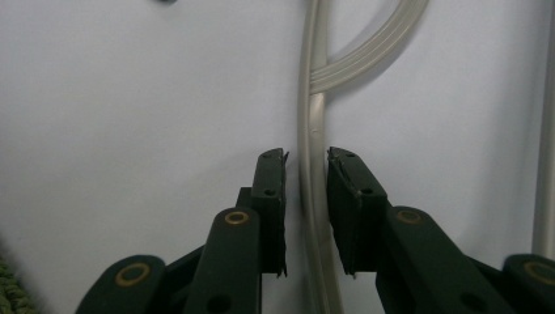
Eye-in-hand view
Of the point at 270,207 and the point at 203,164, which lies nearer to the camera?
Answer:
the point at 270,207
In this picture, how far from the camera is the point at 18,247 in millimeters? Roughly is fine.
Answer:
108 millimeters
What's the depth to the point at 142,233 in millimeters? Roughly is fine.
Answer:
108 millimeters
